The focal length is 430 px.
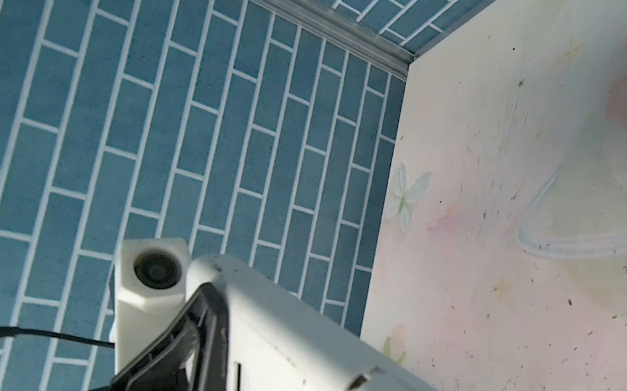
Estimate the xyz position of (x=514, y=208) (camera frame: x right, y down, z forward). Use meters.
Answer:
(0.201, 0.011, 0.399)

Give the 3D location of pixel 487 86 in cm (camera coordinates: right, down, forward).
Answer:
(20.8, -12.0, 49.8)

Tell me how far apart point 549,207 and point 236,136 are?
463 millimetres

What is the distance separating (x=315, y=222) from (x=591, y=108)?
44.3 cm

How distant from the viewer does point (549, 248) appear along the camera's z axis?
34.3 centimetres

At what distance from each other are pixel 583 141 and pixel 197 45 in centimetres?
53.2

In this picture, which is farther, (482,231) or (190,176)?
(190,176)

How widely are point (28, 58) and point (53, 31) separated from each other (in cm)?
4.3

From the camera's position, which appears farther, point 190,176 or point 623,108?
point 190,176

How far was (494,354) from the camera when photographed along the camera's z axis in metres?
0.37

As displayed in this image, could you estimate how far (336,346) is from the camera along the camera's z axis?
0.317 feet

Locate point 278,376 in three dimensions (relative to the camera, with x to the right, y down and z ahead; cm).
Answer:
(-0.8, 4.2, 10.5)

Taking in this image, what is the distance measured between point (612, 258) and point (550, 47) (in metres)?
0.22

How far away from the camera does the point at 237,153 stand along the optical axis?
680 mm

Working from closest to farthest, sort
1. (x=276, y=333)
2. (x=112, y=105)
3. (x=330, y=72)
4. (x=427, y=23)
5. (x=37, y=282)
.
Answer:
(x=276, y=333)
(x=37, y=282)
(x=112, y=105)
(x=427, y=23)
(x=330, y=72)

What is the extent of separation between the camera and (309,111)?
725 millimetres

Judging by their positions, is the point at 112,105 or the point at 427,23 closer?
the point at 112,105

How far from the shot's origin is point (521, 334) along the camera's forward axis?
343mm

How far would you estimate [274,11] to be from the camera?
28.51 inches

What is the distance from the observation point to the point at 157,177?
2.107 feet

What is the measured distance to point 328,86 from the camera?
0.74m

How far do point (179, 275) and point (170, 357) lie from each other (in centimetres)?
7.8

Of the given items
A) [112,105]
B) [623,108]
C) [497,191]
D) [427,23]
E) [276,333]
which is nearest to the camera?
[276,333]
